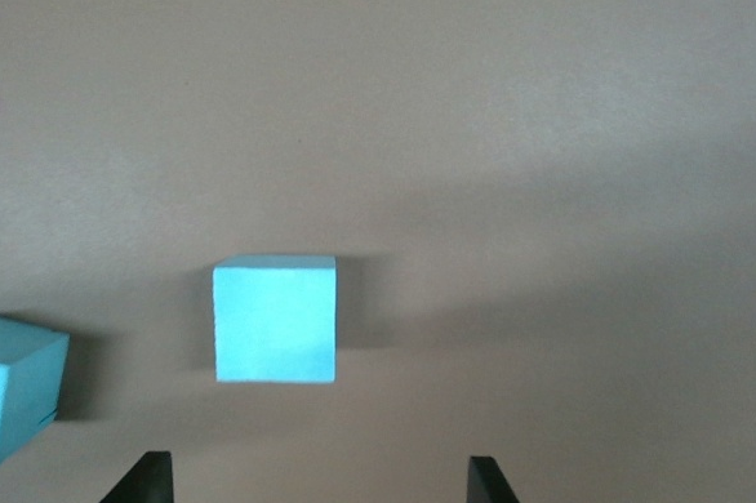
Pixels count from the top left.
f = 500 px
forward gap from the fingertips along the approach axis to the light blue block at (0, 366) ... 86 millimeters
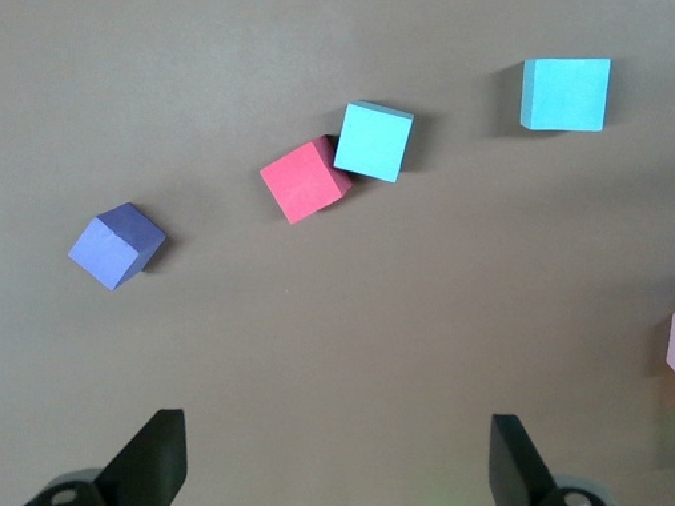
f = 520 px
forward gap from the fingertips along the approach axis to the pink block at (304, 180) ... 331 millimeters
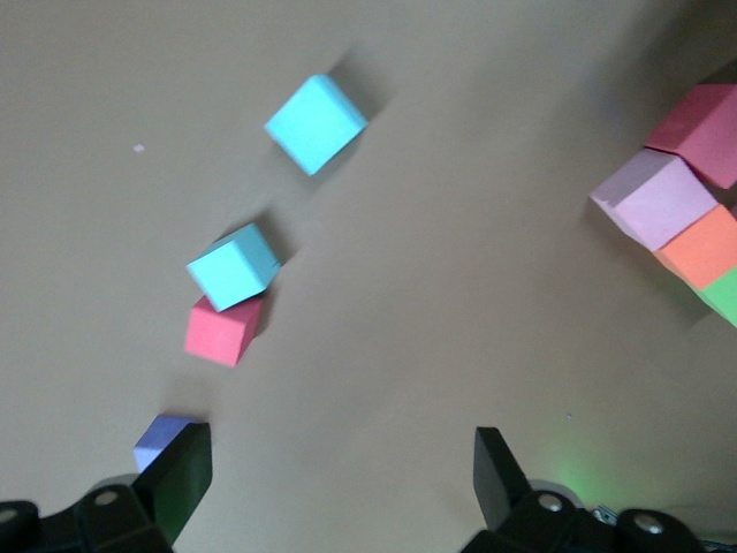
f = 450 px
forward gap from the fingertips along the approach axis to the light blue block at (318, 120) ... 234 millimeters
